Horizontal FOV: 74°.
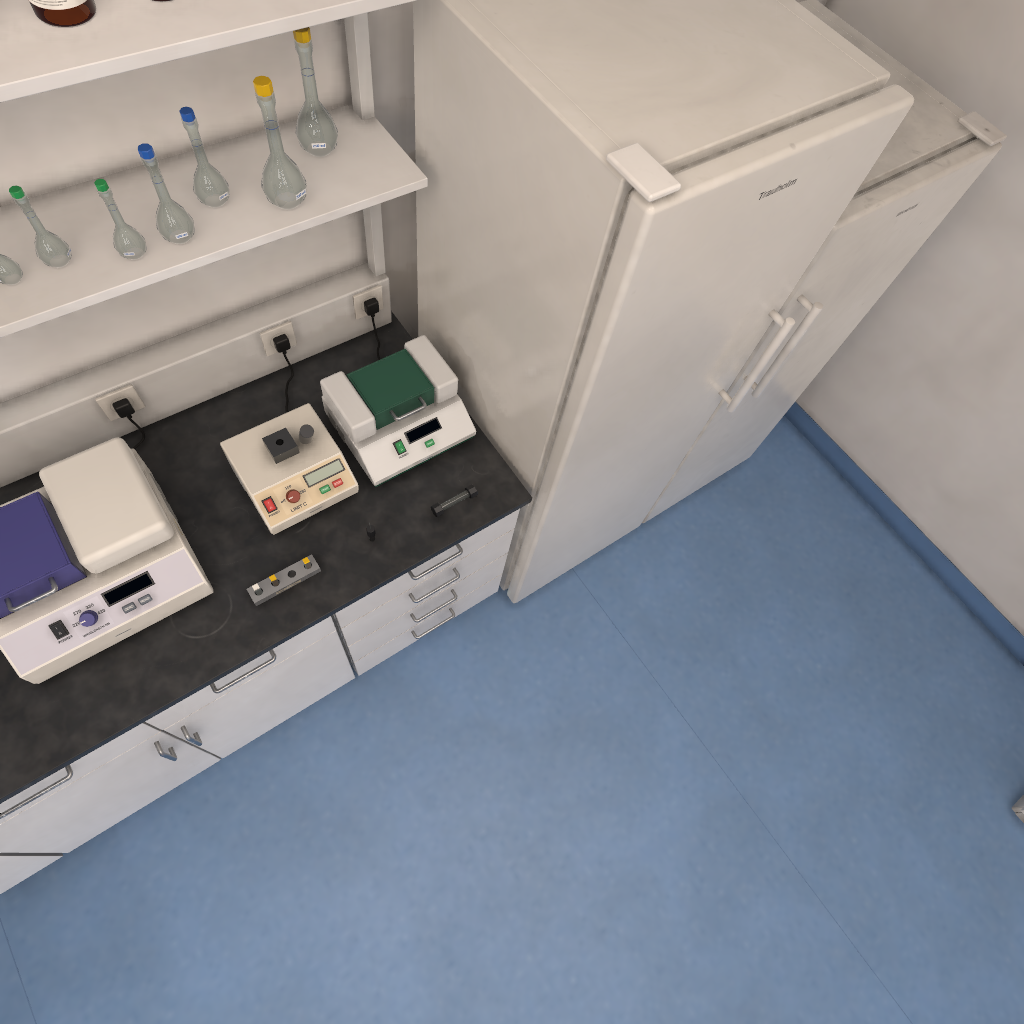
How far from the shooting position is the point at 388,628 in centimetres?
198.0

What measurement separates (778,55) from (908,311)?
4.850 ft

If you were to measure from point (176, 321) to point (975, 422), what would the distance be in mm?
2461

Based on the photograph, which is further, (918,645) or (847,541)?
(847,541)

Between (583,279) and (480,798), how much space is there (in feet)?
5.478

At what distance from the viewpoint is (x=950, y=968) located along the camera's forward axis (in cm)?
210.3

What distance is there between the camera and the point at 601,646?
8.001 ft

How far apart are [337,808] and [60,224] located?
5.608 feet

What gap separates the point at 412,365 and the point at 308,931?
5.339 feet

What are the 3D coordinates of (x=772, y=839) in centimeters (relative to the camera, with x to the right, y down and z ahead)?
(84.5, 106.2, 221.2)

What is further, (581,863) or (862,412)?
(862,412)

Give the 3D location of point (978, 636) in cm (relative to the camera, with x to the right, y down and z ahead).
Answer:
(179.5, 47.9, 262.5)

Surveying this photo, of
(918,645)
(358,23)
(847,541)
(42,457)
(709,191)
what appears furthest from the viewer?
(847,541)

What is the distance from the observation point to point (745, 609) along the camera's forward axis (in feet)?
8.419

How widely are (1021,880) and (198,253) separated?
9.738 ft

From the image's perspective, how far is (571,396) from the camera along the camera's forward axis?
1.370 meters

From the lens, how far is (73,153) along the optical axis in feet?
3.942

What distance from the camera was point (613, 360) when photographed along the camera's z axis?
126.2 cm

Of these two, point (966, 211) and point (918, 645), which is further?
point (918, 645)

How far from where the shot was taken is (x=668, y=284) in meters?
1.148

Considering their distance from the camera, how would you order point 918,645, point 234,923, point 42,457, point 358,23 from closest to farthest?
point 358,23 → point 42,457 → point 234,923 → point 918,645

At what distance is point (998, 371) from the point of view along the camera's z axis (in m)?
2.162

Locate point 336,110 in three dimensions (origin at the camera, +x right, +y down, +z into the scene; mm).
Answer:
(-364, -832, 1413)
